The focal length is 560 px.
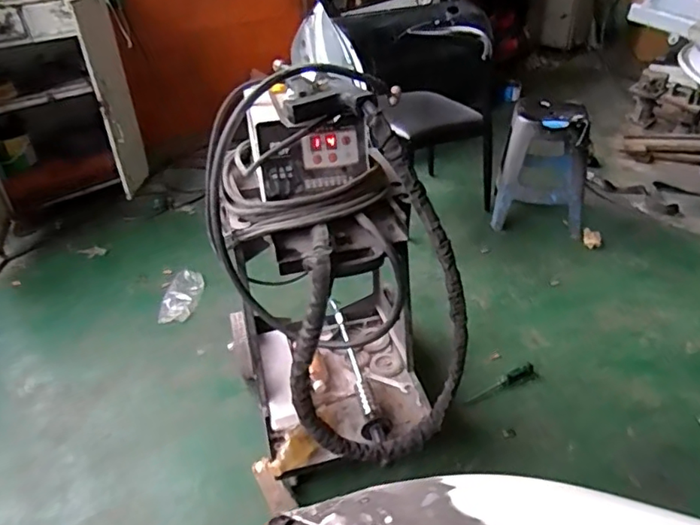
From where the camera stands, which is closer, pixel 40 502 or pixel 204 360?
pixel 40 502

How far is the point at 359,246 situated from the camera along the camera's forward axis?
3.567ft

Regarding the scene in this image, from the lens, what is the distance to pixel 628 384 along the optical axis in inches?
67.16

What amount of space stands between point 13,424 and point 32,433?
0.08 m

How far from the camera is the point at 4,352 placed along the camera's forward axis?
1831 millimetres

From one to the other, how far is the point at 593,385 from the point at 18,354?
182.2 centimetres

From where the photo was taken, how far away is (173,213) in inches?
101.70

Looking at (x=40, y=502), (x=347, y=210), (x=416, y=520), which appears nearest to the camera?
(x=416, y=520)

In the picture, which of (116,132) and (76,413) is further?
(116,132)

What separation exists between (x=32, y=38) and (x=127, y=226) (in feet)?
2.73

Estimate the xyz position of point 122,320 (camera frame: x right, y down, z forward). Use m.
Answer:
(-0.778, 0.200, 1.966)

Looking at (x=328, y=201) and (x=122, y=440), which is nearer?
(x=328, y=201)

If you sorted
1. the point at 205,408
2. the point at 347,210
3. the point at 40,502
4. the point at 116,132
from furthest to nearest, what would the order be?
the point at 116,132
the point at 205,408
the point at 40,502
the point at 347,210

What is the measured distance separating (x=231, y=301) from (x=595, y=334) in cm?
124.3

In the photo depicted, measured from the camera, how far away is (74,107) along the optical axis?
247.8 cm

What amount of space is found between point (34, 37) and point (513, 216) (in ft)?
6.88

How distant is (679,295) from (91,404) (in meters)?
2.01

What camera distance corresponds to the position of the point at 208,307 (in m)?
1.96

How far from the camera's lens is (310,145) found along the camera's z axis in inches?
42.68

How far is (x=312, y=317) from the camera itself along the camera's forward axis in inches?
40.53

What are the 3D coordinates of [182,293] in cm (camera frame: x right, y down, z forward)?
(-60.2, 11.2, 204.6)

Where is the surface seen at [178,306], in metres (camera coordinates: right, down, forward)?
(-0.601, 0.155, 1.999)

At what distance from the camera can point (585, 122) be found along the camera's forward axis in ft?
7.02
